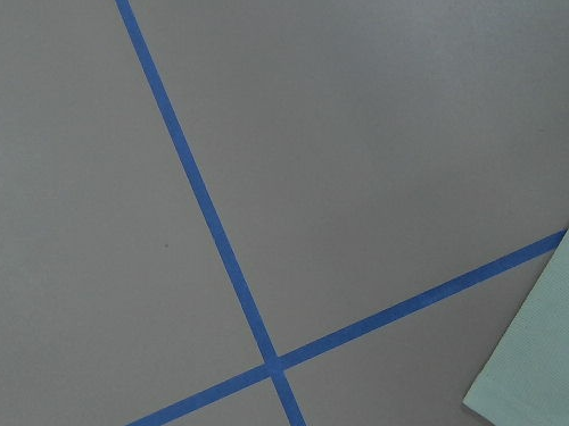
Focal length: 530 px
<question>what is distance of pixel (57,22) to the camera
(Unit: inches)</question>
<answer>17.4 inches</answer>
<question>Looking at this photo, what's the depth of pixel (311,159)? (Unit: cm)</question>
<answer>40.7 centimetres</answer>
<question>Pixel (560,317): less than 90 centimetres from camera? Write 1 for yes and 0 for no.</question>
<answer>1</answer>
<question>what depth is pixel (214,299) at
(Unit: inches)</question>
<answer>15.1 inches</answer>
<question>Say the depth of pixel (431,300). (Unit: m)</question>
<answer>0.379 metres</answer>
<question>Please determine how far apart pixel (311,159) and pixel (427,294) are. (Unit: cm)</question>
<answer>13.2 centimetres</answer>
